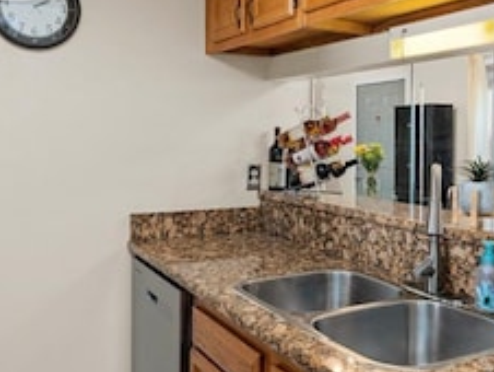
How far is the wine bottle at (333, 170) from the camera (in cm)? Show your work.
Opposite edges: (314, 172), (357, 164)
True span ≈ 19.7 cm
Apparent span = √((357 - 314)² + (172 - 164)²) = 44 px
Focal length ≈ 590 px
Depth = focal length · true span / apparent span = 590 · 19.7 / 44 = 264.2 cm
